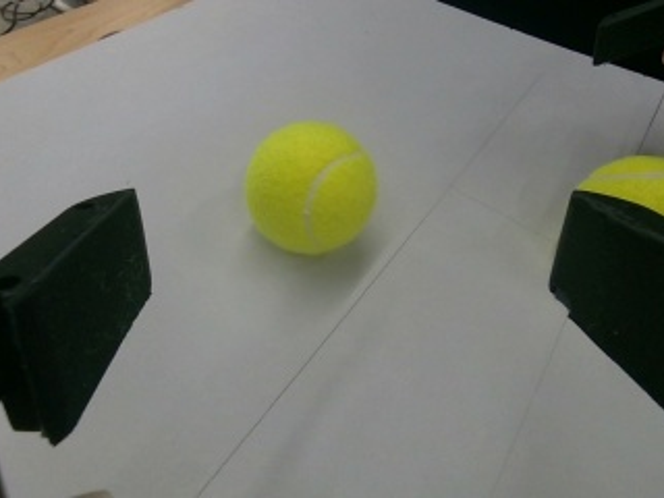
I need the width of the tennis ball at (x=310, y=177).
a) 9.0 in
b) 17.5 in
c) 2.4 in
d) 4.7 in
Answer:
c)
